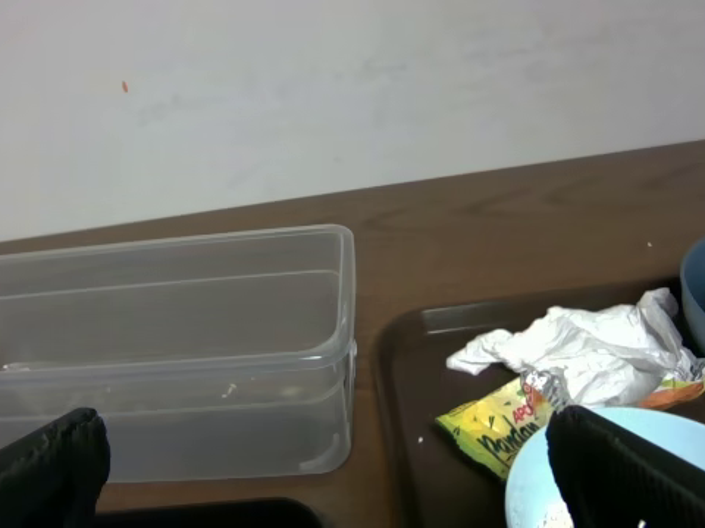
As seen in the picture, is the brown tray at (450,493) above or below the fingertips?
Below.
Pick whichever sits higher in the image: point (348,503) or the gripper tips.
The gripper tips.
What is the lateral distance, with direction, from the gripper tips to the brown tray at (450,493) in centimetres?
6.6 centimetres to the right.
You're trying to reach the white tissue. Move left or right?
Right.
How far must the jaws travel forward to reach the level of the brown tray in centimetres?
10.0 centimetres.
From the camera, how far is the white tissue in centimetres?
29.2 centimetres.
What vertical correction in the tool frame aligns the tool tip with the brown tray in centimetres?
14.5 centimetres down.
